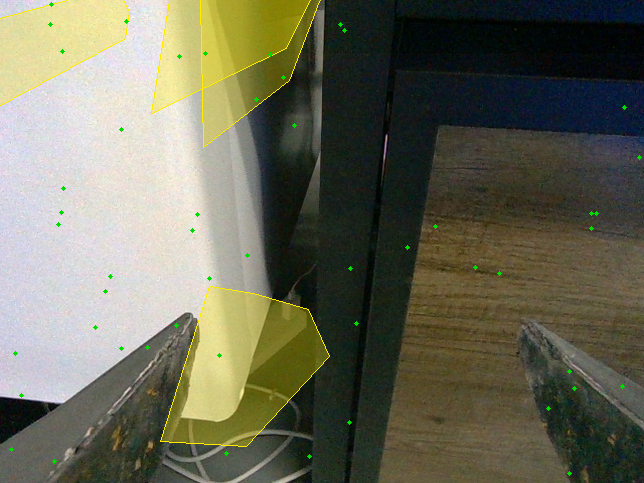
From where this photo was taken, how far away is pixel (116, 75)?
18.2 cm

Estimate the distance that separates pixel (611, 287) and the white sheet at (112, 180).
31.8 cm

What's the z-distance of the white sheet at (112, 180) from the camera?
21.0 cm

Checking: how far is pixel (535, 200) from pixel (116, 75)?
23.7 cm

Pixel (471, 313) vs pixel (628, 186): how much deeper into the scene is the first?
6.1 cm

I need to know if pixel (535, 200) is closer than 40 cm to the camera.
yes

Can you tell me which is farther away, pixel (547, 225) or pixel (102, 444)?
pixel (547, 225)

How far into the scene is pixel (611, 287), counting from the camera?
26.9 cm

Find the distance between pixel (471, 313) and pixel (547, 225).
8.2 cm

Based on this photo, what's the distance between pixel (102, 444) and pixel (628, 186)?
27.9 cm

